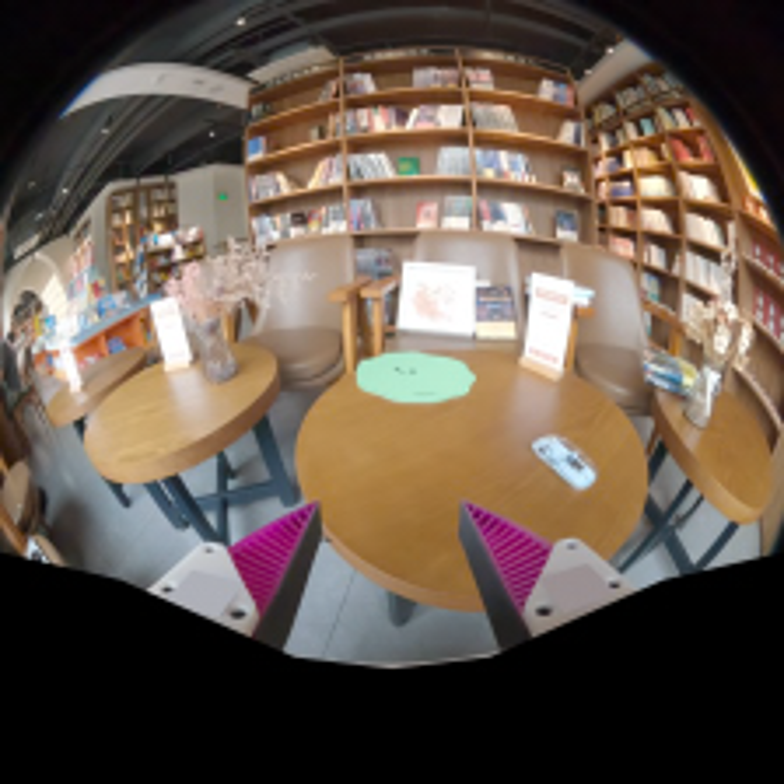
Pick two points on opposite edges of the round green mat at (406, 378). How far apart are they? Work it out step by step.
True span: about 24.2 cm
Endpoints: (358, 378), (474, 378)
Apparent span = 474 - 358 = 116 px
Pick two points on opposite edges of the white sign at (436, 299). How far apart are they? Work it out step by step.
True span: about 29.2 cm
Endpoints: (400, 299), (474, 299)
Apparent span = 474 - 400 = 74 px
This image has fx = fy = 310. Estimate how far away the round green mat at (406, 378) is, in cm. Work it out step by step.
Depth = focal length * true span / apparent span = 310 * 24.2 / 116 = 64.7 cm
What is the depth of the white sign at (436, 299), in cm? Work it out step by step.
Depth = focal length * true span / apparent span = 310 * 29.2 / 74 = 122.3 cm
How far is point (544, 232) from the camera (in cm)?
190.3
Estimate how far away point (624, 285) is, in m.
1.01
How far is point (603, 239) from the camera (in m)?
2.91
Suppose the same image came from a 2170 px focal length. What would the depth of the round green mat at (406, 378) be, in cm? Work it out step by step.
Depth = focal length * true span / apparent span = 2170 * 24.2 / 116 = 452.7 cm
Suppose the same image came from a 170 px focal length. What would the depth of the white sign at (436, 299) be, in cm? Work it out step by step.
Depth = focal length * true span / apparent span = 170 * 29.2 / 74 = 67.1 cm
